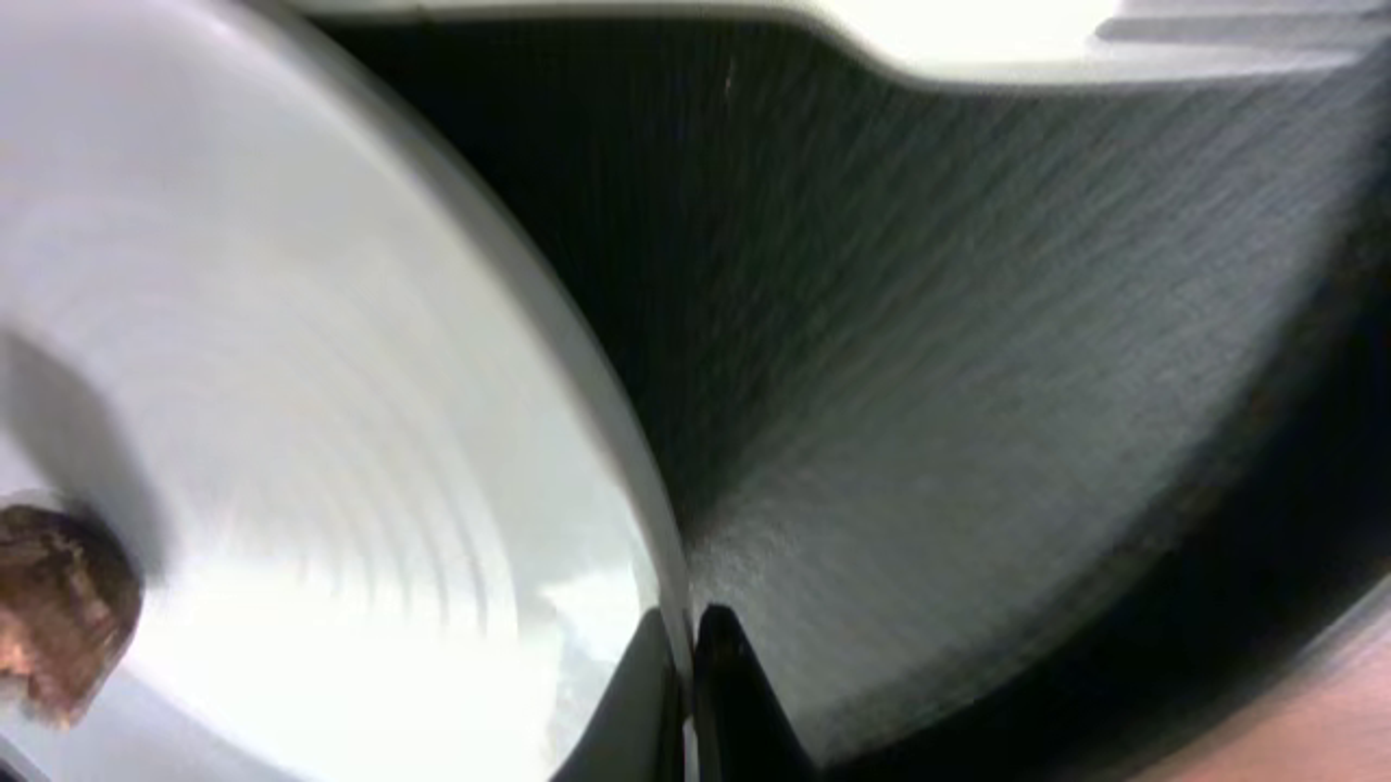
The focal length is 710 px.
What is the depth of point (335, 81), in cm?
9.7
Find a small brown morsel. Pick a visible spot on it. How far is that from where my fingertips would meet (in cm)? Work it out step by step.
Where the fingertips would meet: at (690, 642), depth ≈ 9.5 cm
Small brown morsel: at (70, 585), depth ≈ 12.4 cm
Ahead = object depth - fingertip depth = 12.4 - 9.5 = 2.9 cm
Right of the fingertips ≈ -11.1 cm
Down from the fingertips ≈ 0.1 cm
Distance = sqrt(ahead^2 + right^2 + down^2) = sqrt(2.9^2 + (-11.1)^2 + 0.1^2) = 11.5 cm
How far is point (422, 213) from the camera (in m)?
0.097
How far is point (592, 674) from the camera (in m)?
0.113
